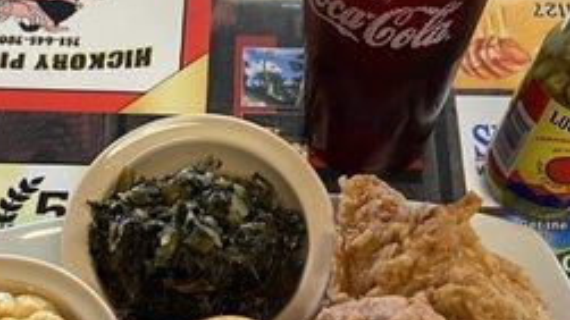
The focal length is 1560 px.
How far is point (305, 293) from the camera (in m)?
0.60
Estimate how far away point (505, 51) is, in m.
0.73
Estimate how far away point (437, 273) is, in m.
0.58
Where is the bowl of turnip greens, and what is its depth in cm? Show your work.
Location: (200, 228)
Endpoints: (64, 223), (332, 234)
Apparent size = sqrt((332 - 64)^2 + (234 - 223)^2) = 268 px
True size ≈ 10.5 cm
Distance = focal length * true size / apparent size = 1560 * 10.5 / 268 = 61.1 cm
